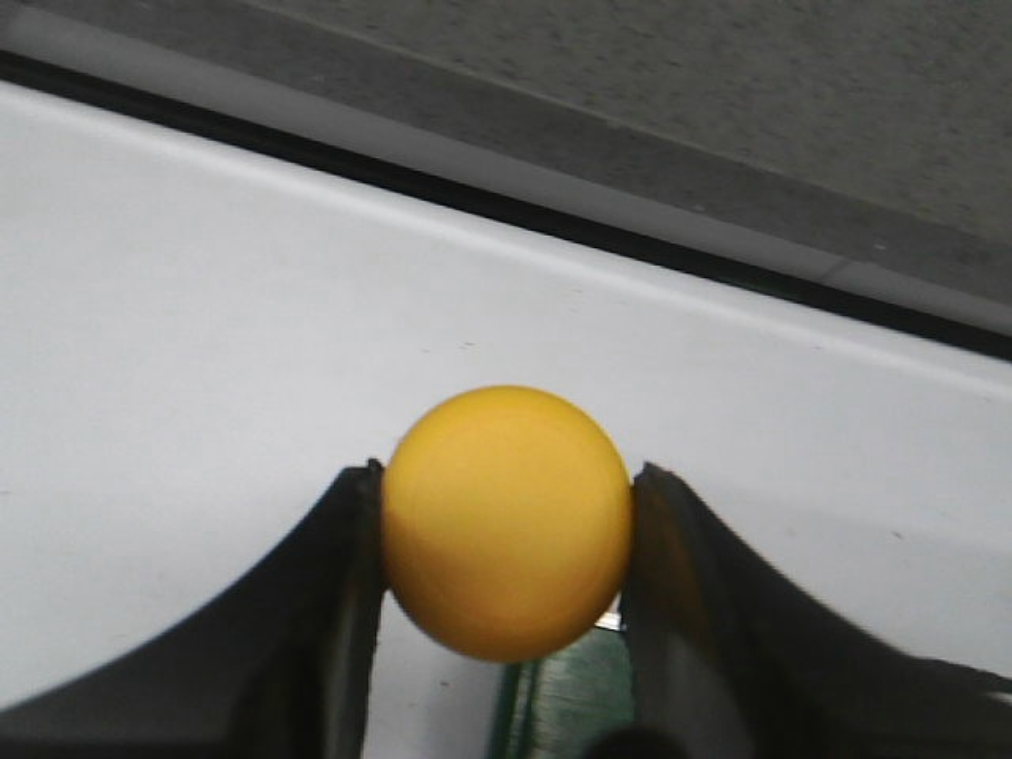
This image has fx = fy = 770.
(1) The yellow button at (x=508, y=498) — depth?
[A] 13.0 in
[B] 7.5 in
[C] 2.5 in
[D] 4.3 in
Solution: [D]
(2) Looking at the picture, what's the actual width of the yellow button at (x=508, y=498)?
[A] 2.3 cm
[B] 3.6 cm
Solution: [B]
